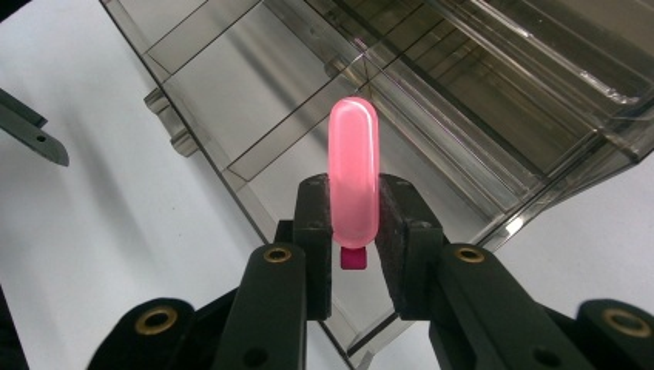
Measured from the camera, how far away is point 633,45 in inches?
7.38

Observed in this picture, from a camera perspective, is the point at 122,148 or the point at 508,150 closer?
the point at 508,150

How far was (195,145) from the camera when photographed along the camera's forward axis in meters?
0.128

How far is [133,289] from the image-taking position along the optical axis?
202 mm

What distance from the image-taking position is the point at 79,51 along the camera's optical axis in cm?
27.5

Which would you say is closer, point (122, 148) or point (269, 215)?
point (269, 215)

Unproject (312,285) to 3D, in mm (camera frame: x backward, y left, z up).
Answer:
(-77, 3, -23)

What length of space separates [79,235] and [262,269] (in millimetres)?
216

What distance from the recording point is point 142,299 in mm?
199

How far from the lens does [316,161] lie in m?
0.206

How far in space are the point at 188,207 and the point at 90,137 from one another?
0.342ft

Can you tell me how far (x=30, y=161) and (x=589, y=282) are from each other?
36.5cm

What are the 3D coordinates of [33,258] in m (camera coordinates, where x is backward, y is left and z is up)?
(-0.221, 0.195, -0.049)

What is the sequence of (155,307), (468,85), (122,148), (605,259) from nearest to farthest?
1. (155,307)
2. (605,259)
3. (468,85)
4. (122,148)

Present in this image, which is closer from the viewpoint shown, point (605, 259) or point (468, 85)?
point (605, 259)

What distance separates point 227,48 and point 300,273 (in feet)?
0.743

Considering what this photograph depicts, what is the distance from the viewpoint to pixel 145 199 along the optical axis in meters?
0.220

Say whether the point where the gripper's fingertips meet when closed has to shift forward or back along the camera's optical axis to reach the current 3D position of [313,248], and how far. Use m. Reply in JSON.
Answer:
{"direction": "back", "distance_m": 0.036}

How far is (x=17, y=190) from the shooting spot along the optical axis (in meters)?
0.241

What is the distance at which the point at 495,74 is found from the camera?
200 millimetres

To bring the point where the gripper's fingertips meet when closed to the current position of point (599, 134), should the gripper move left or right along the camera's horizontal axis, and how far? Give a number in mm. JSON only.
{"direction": "right", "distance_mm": 58}

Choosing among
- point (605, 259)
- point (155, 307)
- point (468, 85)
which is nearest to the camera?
point (155, 307)

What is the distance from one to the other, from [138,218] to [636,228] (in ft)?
0.917

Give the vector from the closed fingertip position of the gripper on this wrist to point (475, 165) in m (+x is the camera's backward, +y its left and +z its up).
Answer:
(-0.071, -0.073, 0.017)

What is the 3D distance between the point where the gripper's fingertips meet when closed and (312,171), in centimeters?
9.5

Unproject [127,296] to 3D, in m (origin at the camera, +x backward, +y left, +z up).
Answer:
(-0.201, 0.120, -0.068)
